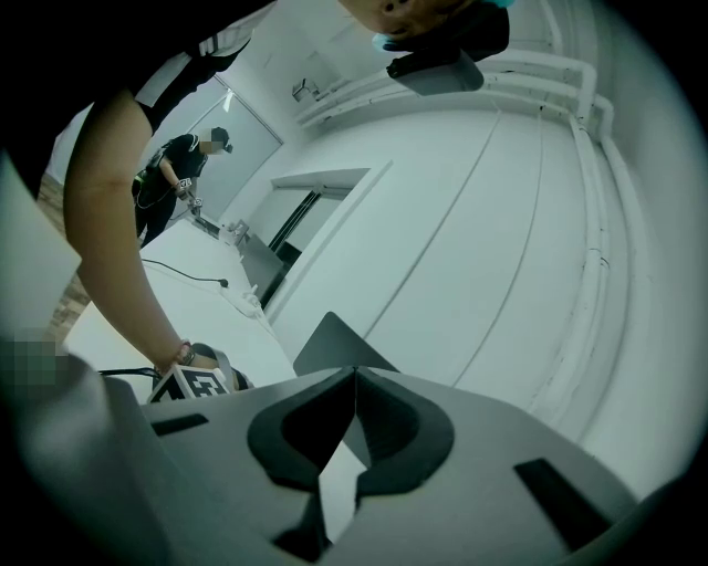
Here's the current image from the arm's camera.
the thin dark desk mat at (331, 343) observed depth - 467 millimeters
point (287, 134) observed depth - 1935 millimeters
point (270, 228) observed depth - 1638 millimeters
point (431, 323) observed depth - 485 millimeters
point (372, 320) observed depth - 582 millimeters
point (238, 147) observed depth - 1658 millimeters
